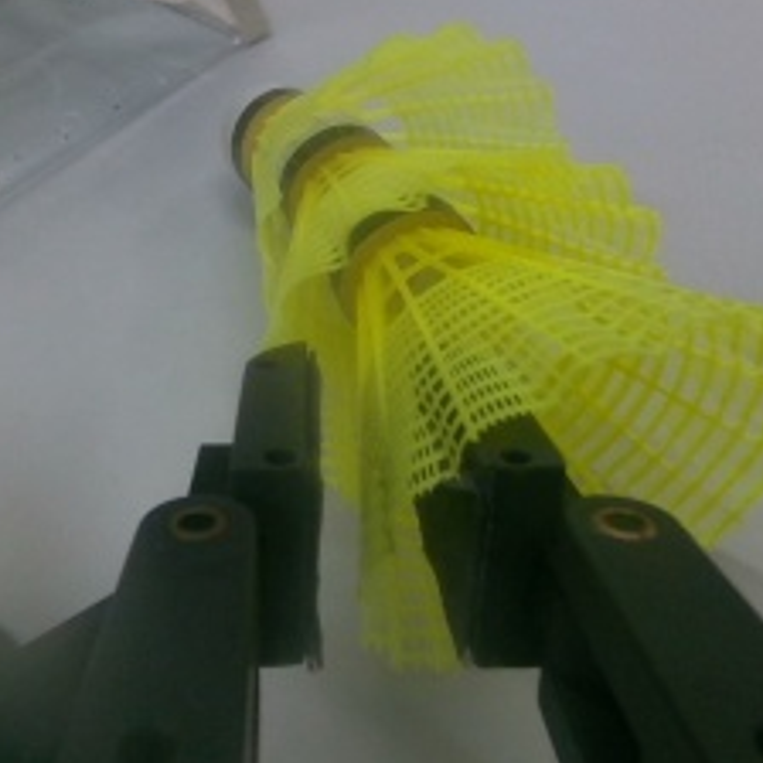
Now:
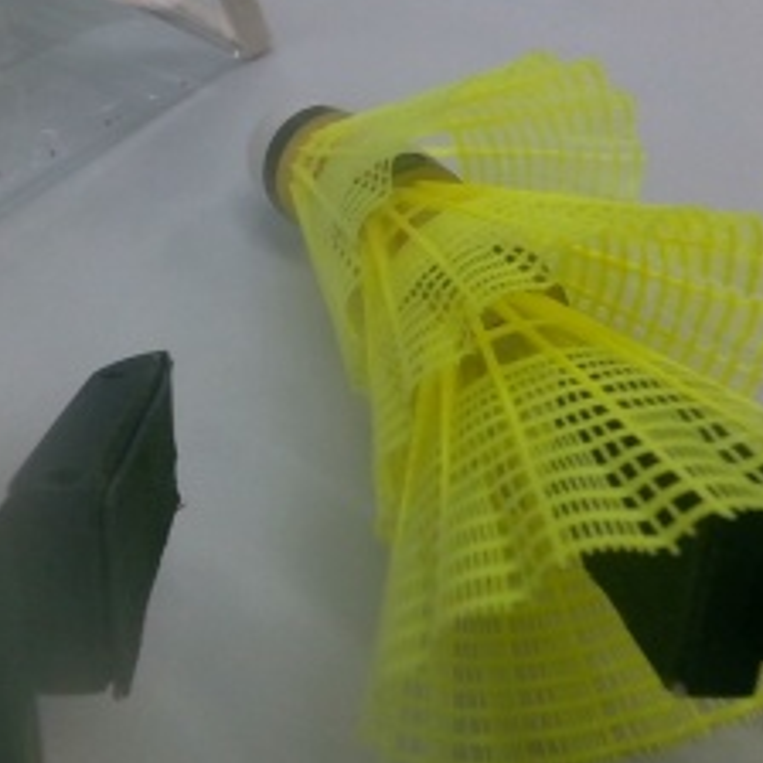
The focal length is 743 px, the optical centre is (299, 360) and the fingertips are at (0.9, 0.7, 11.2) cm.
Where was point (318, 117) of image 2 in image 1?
[278, 97]
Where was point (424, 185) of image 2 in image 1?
[359, 151]
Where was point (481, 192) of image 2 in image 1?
[402, 150]
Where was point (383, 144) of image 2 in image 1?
[321, 114]
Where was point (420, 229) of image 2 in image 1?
[340, 182]
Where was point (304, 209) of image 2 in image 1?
[258, 176]
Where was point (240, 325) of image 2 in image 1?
[214, 287]
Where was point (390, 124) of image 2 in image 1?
[326, 95]
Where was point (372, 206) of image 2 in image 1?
[308, 169]
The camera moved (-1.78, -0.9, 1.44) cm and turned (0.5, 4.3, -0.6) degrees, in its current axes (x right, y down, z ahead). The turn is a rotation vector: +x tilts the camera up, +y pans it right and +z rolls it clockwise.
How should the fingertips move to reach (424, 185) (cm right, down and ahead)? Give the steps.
Same point in image 1: (359, 151)
Lens distortion: small
With the camera's turn undone = (359, 151) rotated by (-0.5, -4.3, 0.6) degrees = (305, 159)
Parallax in x = 305 - 424 = -119 px
Pixels from centre = 305 - 299 = 6 px
Depth = (focal length * move right - pixels from centre * move ahead) / parallax = (743 * (-1.78) - 6 * 1.44) / (-119) = (-1322.54 - 8.64) / (-119) = -1331.18 / (-119) = 11.2 cm
Right of the camera = (x - centre x) * depth / focal length = (424 - 299) * 11.2 / 743 = 1.9 cm
Down from the camera = (y - centre y) * depth / focal length = (185 - 360) * 11.2 / 743 = -2.6 cm
Offset = (right, down, depth) - fingertips = (1.9, -2.6, 11.2) - (0.9, 0.7, 11.2) = (1.0, -3.3, 0.0) cm
Between the fingers? no
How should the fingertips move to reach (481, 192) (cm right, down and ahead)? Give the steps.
Same point in image 1: (402, 150)
Lens distortion: small
With the camera's turn undone = (402, 150) rotated by (-0.5, -4.3, 0.6) degrees = (348, 159)
Parallax in x = 348 - 481 = -133 px
Pixels from centre = 348 - 299 = 49 px
Depth = (focal length * move right - pixels from centre * move ahead) / parallax = (743 * (-1.78) - 49 * 1.44) / (-133) = (-1322.54 - 70.56) / (-133) = -1393.1 / (-133) = 10.5 cm
Right of the camera = (x - centre x) * depth / focal length = (481 - 299) * 10.5 / 743 = 2.6 cm
Down from the camera = (y - centre y) * depth / focal length = (192 - 360) * 10.5 / 743 = -2.4 cm
Offset = (right, down, depth) - fingertips = (2.6, -2.4, 10.5) - (0.9, 0.7, 11.2) = (1.7, -3.1, -0.7) cm
Between the fingers? no
